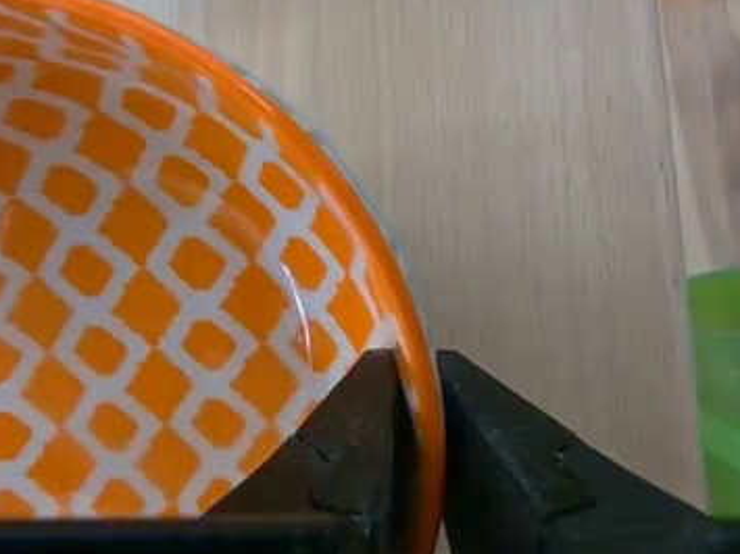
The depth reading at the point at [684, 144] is 26.0 centimetres.
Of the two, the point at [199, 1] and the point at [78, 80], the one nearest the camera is the point at [78, 80].
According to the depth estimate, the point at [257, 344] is 13.2 centimetres from the camera.
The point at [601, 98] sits 12.6 centimetres from the camera.
